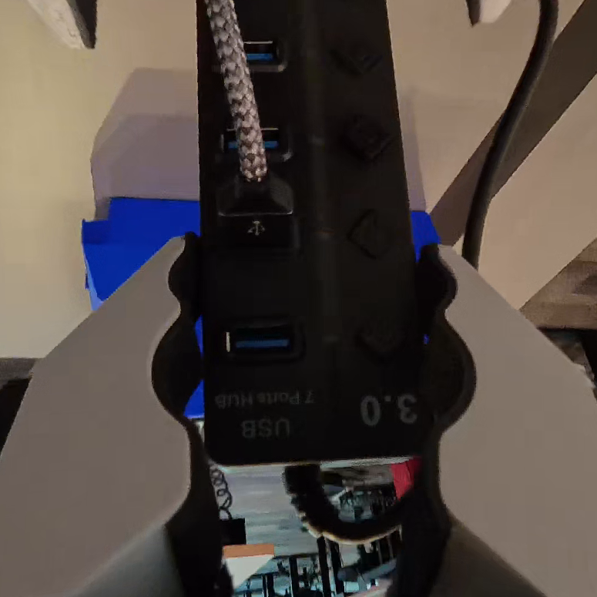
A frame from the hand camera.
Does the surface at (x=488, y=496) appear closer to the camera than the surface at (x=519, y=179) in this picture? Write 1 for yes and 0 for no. 1
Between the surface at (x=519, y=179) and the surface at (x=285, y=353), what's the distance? 45.6 cm
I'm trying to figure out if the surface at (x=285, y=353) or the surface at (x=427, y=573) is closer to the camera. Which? the surface at (x=427, y=573)
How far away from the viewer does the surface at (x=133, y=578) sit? 6.6 cm
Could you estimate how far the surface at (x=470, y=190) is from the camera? 52.5 cm
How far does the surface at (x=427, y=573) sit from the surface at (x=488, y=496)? 1.2 cm
